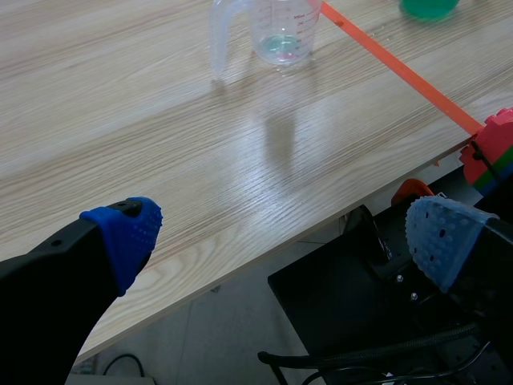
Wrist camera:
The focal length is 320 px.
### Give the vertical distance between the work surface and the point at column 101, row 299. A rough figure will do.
165 mm

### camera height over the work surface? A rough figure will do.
254 mm

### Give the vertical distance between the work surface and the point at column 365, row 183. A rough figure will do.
0 mm

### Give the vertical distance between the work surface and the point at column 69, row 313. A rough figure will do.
176 mm

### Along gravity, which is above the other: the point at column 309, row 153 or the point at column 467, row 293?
The point at column 467, row 293

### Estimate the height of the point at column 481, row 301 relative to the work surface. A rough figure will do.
164 mm

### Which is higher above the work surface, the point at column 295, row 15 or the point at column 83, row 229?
The point at column 83, row 229

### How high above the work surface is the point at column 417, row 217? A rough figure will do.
155 mm

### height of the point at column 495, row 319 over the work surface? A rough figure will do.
165 mm

